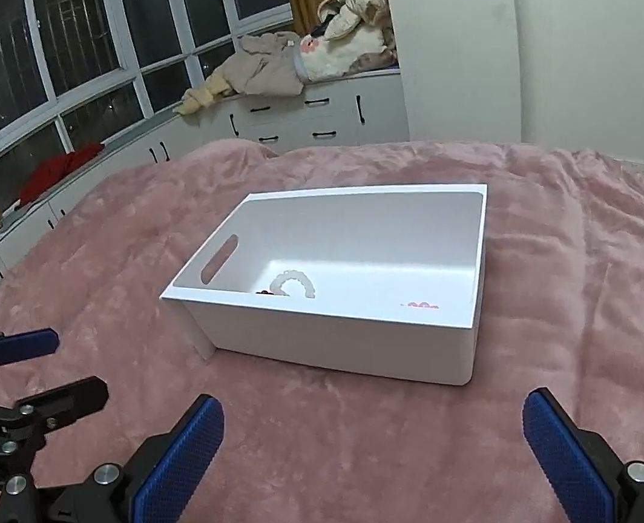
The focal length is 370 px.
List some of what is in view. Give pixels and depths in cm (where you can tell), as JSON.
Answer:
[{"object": "pink bead bracelet", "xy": [421, 304]}, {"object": "white plastic bin", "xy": [351, 342], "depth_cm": 28.4}, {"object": "white bead bracelet", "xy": [292, 286]}]

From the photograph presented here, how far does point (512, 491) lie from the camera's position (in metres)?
0.184

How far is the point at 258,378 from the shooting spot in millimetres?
348

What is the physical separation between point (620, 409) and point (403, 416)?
173 millimetres

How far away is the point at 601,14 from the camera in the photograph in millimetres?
652

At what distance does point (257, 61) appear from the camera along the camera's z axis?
1.653 meters

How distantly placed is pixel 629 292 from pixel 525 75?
927mm

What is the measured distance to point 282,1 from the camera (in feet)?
6.379

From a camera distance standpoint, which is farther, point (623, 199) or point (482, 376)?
point (623, 199)

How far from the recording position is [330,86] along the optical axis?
60.89 inches

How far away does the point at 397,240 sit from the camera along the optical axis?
40.1 cm

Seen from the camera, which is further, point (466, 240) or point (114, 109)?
point (114, 109)

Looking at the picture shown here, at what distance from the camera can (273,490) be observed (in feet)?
0.805

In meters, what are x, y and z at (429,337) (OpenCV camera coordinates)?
(0.074, 0.053, 0.247)

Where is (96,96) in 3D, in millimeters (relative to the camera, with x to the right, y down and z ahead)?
(-1569, -1128, 2013)

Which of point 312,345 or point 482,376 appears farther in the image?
point 312,345

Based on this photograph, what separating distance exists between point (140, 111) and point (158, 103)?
0.597 ft

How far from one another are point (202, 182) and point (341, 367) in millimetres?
558
